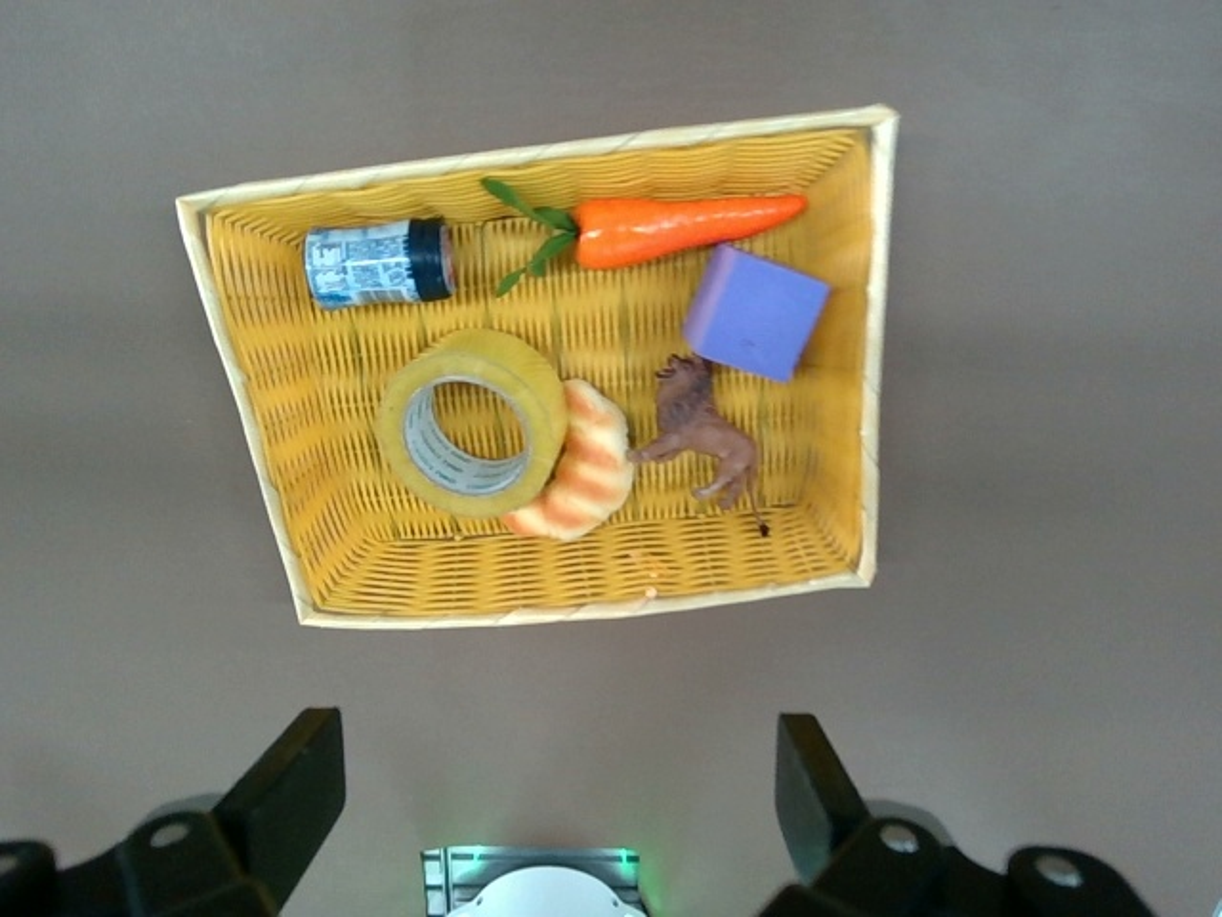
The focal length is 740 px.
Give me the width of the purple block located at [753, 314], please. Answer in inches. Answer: 2.8
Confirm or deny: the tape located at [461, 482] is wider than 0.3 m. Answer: no
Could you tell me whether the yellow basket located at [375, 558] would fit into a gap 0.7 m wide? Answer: yes
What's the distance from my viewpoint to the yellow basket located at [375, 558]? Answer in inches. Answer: 21.0
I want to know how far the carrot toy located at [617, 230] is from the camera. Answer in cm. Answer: 43.0
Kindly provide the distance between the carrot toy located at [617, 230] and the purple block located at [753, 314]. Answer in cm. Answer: 9.3
